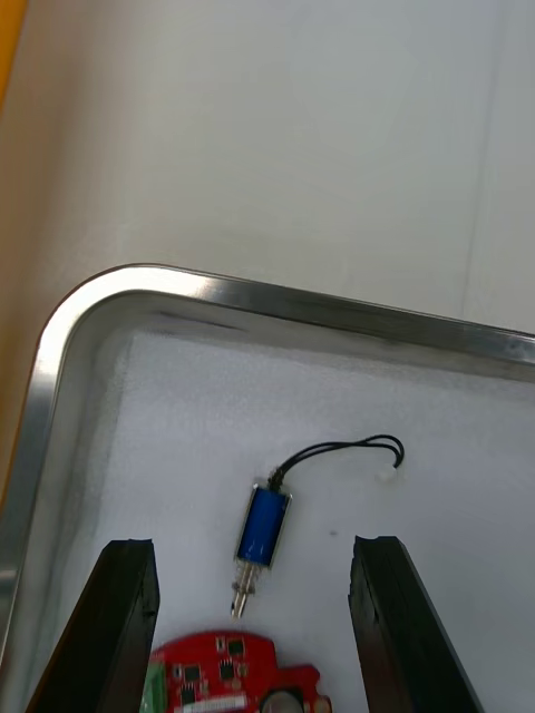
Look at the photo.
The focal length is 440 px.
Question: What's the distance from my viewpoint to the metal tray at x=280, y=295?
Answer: 15.8 centimeters from the camera.

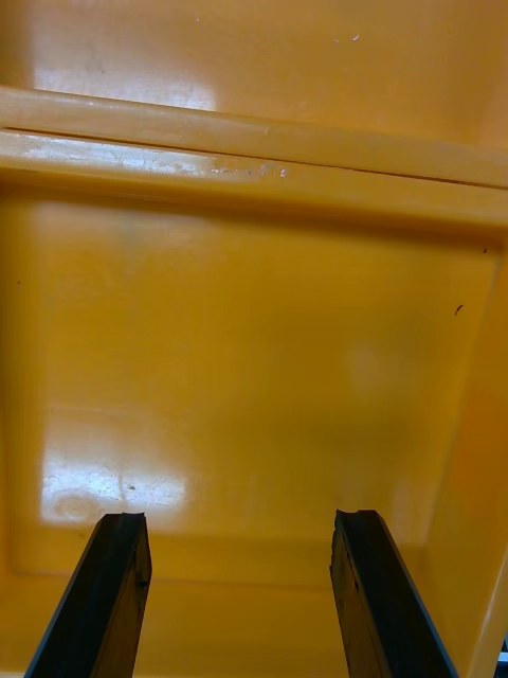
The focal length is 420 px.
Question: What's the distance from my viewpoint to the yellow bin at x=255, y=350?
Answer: 26.0 centimeters from the camera.

